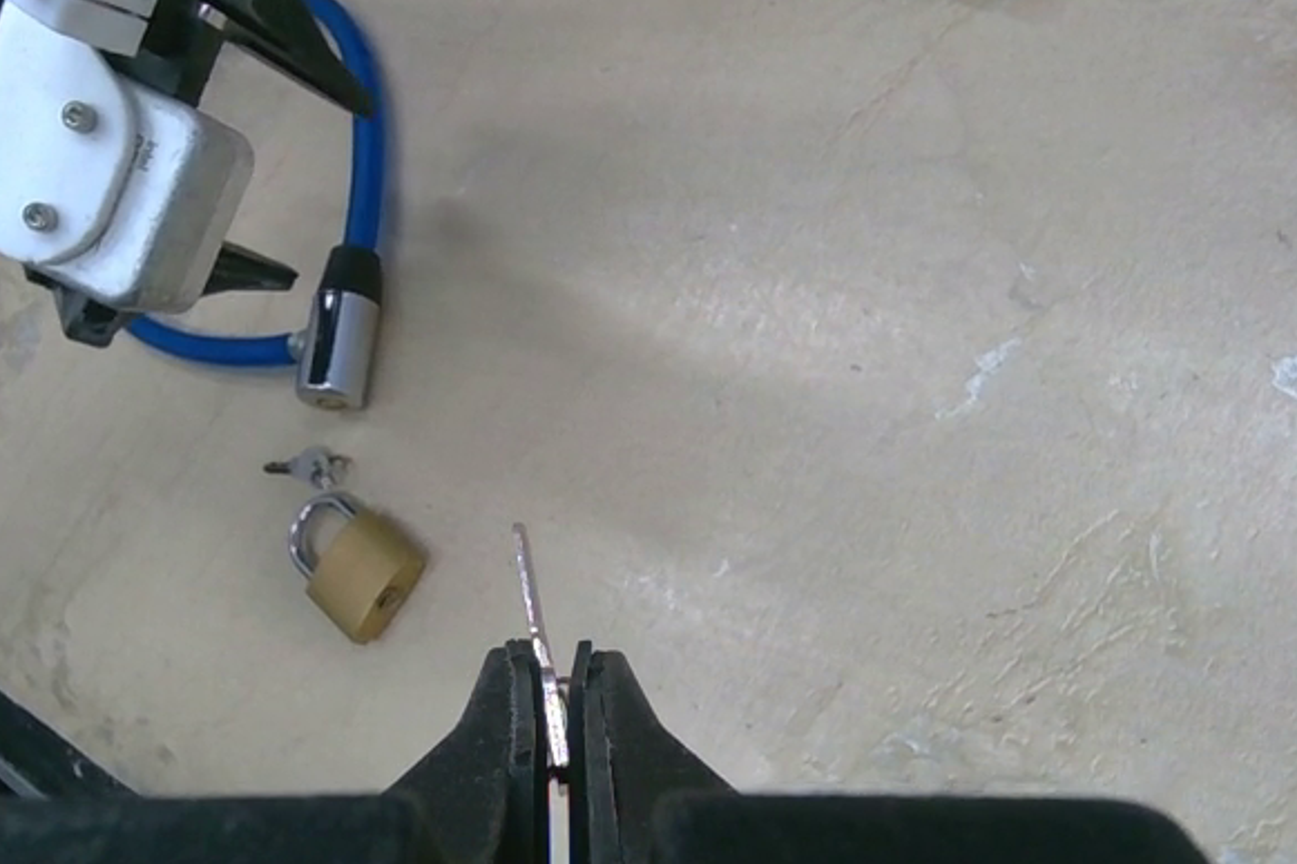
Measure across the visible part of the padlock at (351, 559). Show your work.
Physical span ≈ 3.8 cm
Endpoints: (313, 598), (389, 522)
Apparent span = √((389 − 313)² + (598 − 522)²) = 107 px
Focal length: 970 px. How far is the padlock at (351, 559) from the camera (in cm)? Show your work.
Distance = focal length × physical span ÷ apparent span = 970 × 3.8 ÷ 107 = 34.4 cm
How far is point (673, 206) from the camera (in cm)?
32.6
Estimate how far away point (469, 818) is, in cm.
7.8
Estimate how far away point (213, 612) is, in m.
0.373
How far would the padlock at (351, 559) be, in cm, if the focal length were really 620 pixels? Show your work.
Distance = focal length × physical span ÷ apparent span = 620 × 3.8 ÷ 107 = 22.0 cm
